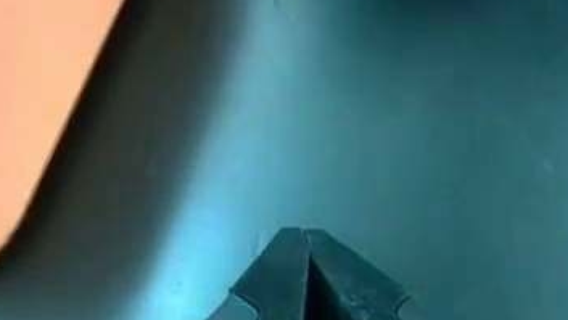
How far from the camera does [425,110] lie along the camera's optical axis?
188mm

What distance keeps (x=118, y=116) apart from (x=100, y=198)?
0.107ft

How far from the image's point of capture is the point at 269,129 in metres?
0.19

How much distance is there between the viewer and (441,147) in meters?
0.18

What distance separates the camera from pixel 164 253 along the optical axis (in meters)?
0.17

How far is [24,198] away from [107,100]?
0.160 ft

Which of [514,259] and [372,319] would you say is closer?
[372,319]

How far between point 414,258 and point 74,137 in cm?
13.0

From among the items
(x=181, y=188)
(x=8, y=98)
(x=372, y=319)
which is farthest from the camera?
(x=181, y=188)

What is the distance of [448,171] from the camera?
0.595 ft

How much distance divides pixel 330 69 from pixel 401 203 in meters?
0.06

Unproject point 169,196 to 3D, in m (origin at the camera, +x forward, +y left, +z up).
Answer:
(0.183, 0.041, -0.013)

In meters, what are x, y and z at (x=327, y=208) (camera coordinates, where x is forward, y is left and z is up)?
(0.179, -0.014, -0.016)

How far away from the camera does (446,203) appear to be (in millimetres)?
180

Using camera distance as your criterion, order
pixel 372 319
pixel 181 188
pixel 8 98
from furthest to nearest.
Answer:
pixel 181 188
pixel 8 98
pixel 372 319

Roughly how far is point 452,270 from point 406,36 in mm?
87

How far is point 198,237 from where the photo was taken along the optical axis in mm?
177

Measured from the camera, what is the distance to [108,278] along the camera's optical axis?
0.17 m

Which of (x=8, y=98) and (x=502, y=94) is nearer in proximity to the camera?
(x=8, y=98)

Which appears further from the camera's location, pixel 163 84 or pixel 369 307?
pixel 163 84

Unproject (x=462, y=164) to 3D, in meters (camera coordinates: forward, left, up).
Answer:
(0.182, -0.061, -0.002)

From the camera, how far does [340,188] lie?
18.2 centimetres

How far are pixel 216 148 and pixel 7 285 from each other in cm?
8.6
